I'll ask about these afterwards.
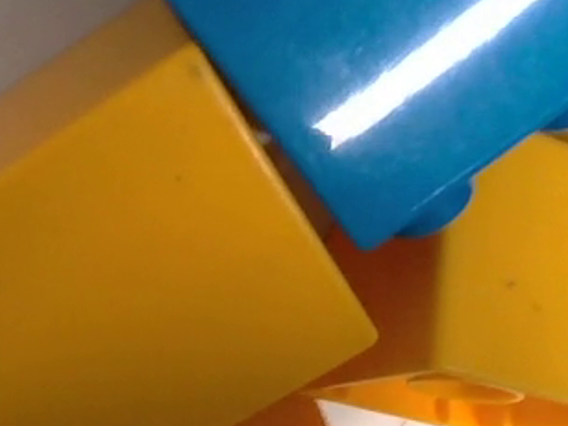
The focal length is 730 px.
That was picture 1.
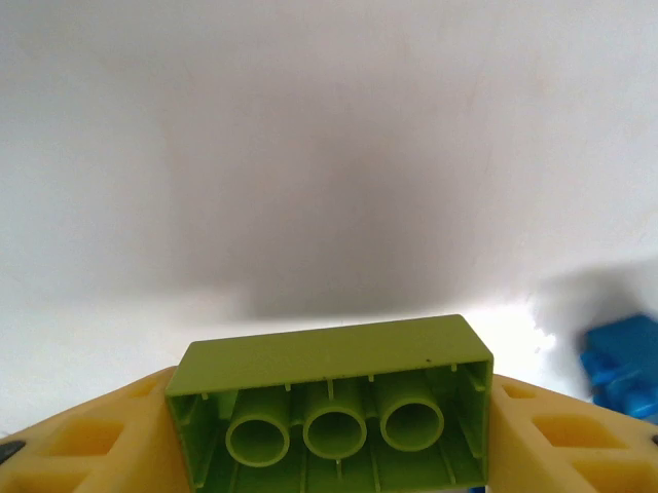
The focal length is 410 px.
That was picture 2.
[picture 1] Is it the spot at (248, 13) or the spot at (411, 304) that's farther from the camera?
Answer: The spot at (411, 304)
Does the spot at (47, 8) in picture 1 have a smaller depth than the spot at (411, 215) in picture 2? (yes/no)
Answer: Yes
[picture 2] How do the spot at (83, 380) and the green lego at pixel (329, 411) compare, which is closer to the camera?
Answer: The green lego at pixel (329, 411)
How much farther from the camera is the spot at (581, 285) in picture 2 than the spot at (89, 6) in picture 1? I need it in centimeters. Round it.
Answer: 4 centimeters
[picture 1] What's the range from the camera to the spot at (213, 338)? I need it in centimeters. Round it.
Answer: 6 centimeters
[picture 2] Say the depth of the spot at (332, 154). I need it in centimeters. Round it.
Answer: 12 centimeters
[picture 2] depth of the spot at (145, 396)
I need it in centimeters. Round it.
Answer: 8 centimeters
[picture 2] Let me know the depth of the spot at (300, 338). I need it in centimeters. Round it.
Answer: 9 centimeters
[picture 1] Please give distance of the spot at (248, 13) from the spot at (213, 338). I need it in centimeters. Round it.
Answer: 3 centimeters
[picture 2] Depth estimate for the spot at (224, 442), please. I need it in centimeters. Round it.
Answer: 9 centimeters
